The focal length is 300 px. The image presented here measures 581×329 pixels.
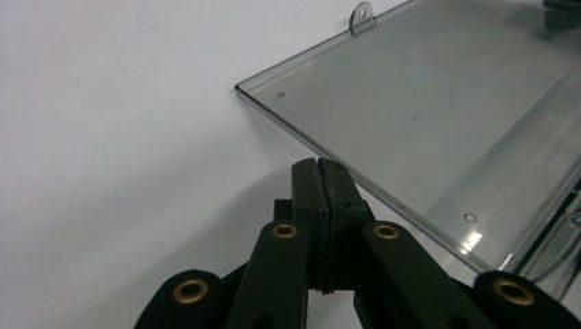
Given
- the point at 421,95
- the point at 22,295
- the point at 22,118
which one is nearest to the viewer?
the point at 22,295

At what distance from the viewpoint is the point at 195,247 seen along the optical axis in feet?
0.358

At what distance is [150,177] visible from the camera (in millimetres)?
120

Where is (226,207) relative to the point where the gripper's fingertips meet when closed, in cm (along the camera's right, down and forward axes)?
(-3.5, 0.9, 0.4)

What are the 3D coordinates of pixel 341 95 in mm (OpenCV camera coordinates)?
(26, -36, 153)

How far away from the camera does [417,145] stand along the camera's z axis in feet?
0.451

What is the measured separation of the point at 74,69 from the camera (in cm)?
14.1

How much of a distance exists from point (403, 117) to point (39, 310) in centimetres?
16.2

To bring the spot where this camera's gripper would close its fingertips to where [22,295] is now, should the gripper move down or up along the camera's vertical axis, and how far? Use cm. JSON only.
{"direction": "down", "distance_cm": 3.5}

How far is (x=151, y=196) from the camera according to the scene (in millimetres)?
116

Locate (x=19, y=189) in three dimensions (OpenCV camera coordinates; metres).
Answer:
(-0.103, 0.009, 0.112)

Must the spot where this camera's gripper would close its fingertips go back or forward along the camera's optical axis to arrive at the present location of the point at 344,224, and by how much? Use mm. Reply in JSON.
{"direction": "back", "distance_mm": 39}

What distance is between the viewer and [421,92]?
0.161 meters

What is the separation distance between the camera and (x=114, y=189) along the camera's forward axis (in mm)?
116

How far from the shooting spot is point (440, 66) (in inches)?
6.79

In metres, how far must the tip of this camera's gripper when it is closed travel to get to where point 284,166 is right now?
0.021

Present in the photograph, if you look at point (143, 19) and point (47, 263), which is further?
point (143, 19)

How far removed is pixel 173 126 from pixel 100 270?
0.063 metres

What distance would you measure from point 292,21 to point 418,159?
109 mm

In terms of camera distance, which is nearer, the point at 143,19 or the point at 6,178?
the point at 6,178

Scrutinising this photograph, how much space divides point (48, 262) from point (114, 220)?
2.4 cm

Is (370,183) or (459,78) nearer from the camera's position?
(370,183)

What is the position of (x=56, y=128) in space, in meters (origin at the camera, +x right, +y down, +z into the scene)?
(-0.100, -0.016, 0.126)

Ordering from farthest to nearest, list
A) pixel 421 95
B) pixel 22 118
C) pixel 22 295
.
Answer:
1. pixel 421 95
2. pixel 22 118
3. pixel 22 295

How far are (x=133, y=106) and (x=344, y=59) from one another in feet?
0.365

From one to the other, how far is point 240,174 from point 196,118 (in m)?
0.035

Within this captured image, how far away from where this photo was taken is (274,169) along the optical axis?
128 millimetres
